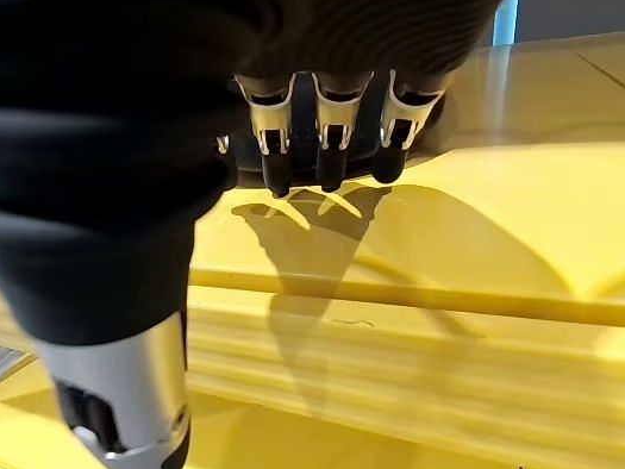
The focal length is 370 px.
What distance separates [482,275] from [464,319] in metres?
0.021

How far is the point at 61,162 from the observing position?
0.142ft

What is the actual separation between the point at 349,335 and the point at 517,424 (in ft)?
0.149

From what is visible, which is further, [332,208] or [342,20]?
[332,208]

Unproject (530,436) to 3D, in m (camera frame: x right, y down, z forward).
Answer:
(0.053, 0.050, 0.093)

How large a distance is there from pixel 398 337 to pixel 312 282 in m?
0.034

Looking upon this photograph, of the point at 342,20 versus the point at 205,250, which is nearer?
the point at 342,20

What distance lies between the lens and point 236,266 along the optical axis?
13.0 centimetres

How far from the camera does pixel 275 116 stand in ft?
0.455

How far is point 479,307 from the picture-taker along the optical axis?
0.102 meters

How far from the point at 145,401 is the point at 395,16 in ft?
0.278

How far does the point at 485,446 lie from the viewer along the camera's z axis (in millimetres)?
99

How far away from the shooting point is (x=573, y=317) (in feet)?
0.311

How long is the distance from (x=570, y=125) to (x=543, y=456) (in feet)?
0.571

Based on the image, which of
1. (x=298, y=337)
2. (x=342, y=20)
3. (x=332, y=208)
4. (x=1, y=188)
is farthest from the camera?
(x=332, y=208)

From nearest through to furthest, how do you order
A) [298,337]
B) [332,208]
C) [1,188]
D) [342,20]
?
[1,188], [342,20], [298,337], [332,208]

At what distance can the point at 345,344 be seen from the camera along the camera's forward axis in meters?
0.102

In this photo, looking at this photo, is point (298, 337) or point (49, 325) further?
point (298, 337)

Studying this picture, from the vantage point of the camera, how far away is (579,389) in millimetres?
83

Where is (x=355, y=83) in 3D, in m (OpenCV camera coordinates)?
(0.013, -0.047, 0.118)

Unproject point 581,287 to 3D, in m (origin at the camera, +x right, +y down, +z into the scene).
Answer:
(0.068, 0.013, 0.097)

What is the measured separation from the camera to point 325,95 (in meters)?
0.129
